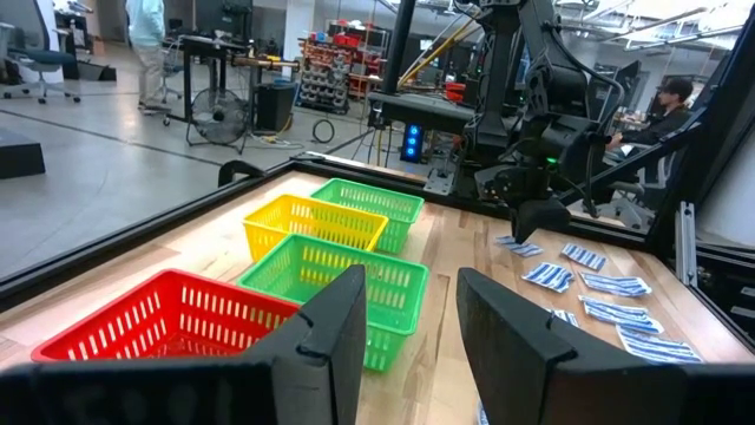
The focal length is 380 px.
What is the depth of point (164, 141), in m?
3.237
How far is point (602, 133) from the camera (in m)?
0.477
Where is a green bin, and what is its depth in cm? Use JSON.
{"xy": [302, 265], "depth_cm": 43.2}
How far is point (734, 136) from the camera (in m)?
0.612
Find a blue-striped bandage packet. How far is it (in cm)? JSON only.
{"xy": [551, 276], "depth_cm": 55.6}
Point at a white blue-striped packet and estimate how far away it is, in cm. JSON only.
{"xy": [658, 350], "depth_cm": 43.2}
